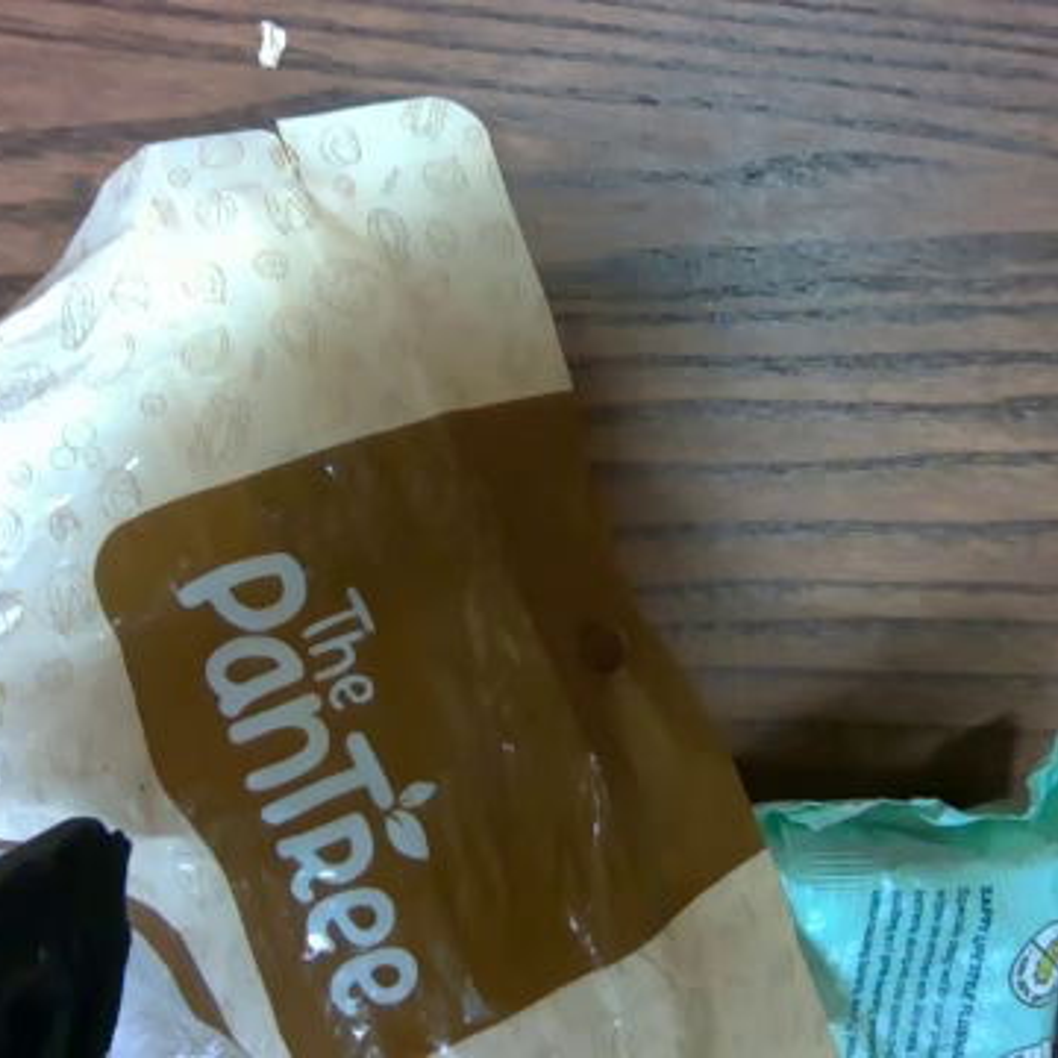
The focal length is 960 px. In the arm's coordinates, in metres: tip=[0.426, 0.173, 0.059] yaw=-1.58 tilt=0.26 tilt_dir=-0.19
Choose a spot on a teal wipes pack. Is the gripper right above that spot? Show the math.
Teal wipes pack: pixel (927, 886)
Going straight down, the gripper lands at: (619, 771)
Offset right in the image ≈ 0.043 m
Offset up in the image ≈ -0.020 m
Image right, in the arm's axes = (cos(yaw), sin(yaw)) = (cos(-1.58), sin(-1.58)) = (-0.009, -1.000)
Image up, in the arm's axes = (-sin(yaw), cos(yaw)) = (1.000, -0.009)
Move = offset right × image right + offset up × image up = 0.043 × (-0.009, -1.000) + (-0.020) × (1.000, -0.009) = (-0.020, -0.043) m
New position = tip + move = (0.426, 0.173) + (-0.020, -0.043) = (0.406, 0.130) m
Length of the move = √((-0.020)² + (-0.043)²) = 0.047 m
Lined up (within 0.02 m)? 0.047 ≥ 0.02, so no
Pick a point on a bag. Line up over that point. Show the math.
Bag: pixel (177, 586)
Going straight down, the gripper lands at: (619, 771)
Offset right in the image ≈ -0.050 m
Offset up in the image ≈ 0.026 m
Image right, in the arm's axes = (cos(yaw), sin(yaw)) = (cos(-1.58), sin(-1.58)) = (-0.009, -1.000)
Image up, in the arm's axes = (-sin(yaw), cos(yaw)) = (1.000, -0.009)
Move = offset right × image right + offset up × image up = -0.050 × (-0.009, -1.000) + 0.026 × (1.000, -0.009) = (0.026, 0.050) m
New position = tip + move = (0.426, 0.173) + (0.026, 0.050) = (0.452, 0.223) m
Length of the move = √(0.026² + 0.050²) = 0.056 m
Lined up to begin with (within 0.02 m)? 0.056 ≥ 0.02, so no
